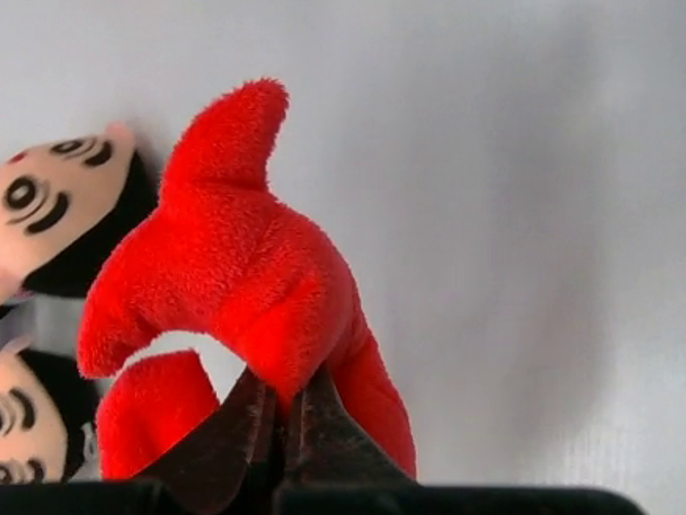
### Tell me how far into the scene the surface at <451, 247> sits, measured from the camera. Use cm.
33.4 cm

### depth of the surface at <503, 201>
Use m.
0.320 m

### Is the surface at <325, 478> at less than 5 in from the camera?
yes

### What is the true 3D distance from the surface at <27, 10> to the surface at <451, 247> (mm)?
402 mm

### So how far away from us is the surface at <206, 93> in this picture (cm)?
41.0 cm

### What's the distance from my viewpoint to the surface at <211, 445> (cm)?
8.8 cm

